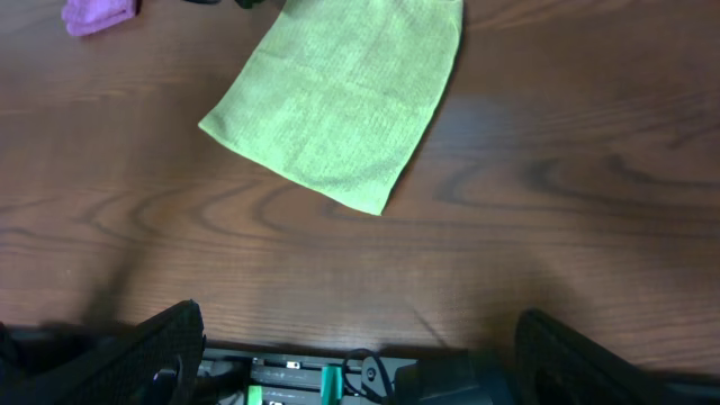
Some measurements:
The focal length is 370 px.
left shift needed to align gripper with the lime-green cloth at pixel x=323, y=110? yes
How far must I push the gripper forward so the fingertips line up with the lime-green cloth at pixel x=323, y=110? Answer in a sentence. Counting only the direction the gripper points, the lime-green cloth at pixel x=323, y=110 is ahead of the jaw tips by 41.6 centimetres.
